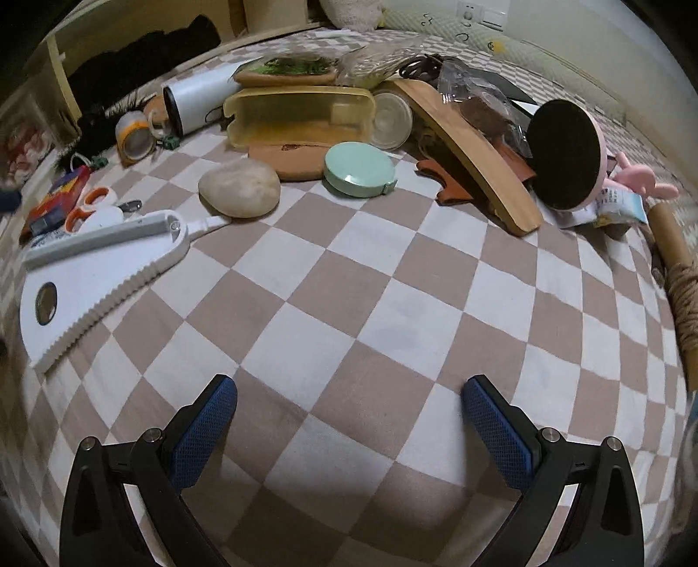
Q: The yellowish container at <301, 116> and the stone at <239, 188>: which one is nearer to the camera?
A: stone
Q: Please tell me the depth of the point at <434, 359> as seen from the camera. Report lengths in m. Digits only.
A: 0.114
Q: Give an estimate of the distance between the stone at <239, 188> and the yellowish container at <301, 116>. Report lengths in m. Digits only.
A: 0.111
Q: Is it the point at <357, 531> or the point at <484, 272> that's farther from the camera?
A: point at <484, 272>
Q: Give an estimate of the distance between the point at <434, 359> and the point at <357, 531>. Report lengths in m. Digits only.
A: 0.082
